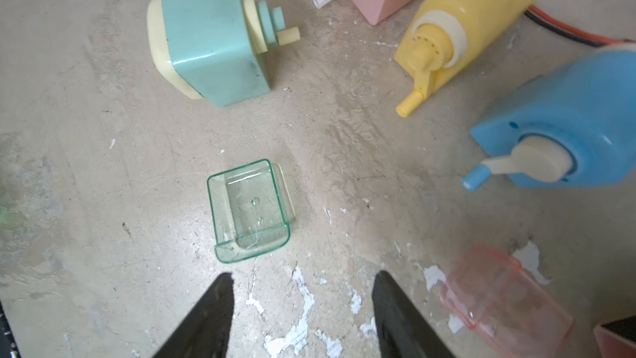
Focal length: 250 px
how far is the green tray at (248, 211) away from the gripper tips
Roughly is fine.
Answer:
about 0.13 meters
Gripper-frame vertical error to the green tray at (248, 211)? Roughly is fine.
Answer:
down: 0.06 meters
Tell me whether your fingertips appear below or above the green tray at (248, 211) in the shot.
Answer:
below
